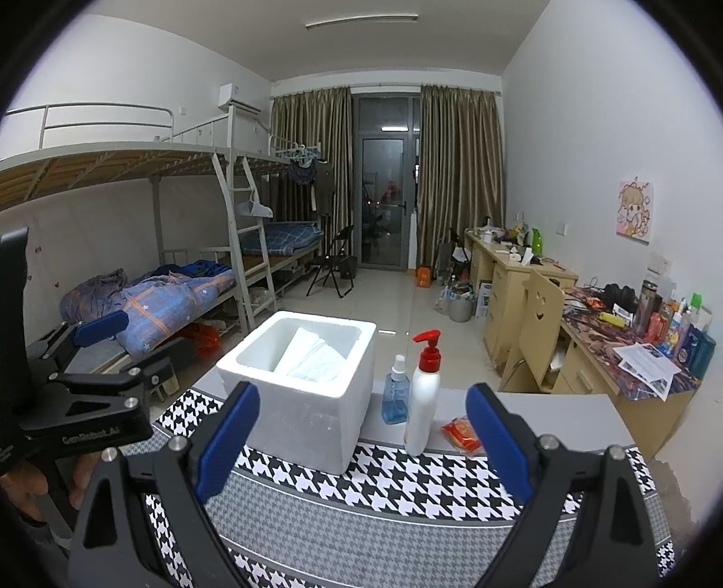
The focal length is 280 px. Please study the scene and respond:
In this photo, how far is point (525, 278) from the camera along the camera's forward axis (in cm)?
153.1

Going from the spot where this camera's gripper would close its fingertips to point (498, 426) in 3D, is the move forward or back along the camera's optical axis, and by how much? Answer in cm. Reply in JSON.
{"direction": "back", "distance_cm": 4.6}

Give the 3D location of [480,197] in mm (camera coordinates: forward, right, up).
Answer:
(3176, 1536, 1443)

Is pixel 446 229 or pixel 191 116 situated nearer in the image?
pixel 191 116

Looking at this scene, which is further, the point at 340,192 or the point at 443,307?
the point at 340,192

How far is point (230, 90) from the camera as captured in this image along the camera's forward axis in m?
2.160

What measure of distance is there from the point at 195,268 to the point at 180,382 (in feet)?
2.690

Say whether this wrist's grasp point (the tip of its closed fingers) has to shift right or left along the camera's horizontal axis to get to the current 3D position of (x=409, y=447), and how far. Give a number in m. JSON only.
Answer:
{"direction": "right", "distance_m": 0.067}

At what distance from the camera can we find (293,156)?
2.778m

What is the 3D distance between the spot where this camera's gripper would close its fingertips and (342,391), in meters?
0.160

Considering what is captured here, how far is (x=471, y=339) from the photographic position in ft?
7.179

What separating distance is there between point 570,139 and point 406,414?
2203mm

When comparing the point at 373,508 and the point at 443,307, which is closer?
the point at 373,508

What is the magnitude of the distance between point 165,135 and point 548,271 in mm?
3375

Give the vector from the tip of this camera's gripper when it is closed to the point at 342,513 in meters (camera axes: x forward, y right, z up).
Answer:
(0.151, -0.026, -0.220)

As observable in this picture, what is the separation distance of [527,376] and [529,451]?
1658mm

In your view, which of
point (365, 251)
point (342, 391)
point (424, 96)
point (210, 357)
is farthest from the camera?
point (365, 251)

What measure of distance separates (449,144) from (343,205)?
1668 mm

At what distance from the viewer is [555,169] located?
1.644 m

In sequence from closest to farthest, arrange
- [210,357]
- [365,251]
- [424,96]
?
1. [210,357]
2. [424,96]
3. [365,251]

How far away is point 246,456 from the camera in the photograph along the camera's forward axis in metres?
0.352

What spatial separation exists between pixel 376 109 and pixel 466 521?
4.189 metres

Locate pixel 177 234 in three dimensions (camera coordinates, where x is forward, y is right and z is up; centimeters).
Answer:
(224.7, -183.3, 74.4)

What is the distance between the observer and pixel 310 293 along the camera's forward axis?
3108mm

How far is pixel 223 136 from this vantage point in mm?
2520

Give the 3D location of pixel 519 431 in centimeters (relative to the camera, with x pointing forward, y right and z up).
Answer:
(7.6, 5.3, -4.1)

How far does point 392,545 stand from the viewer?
0.773 ft
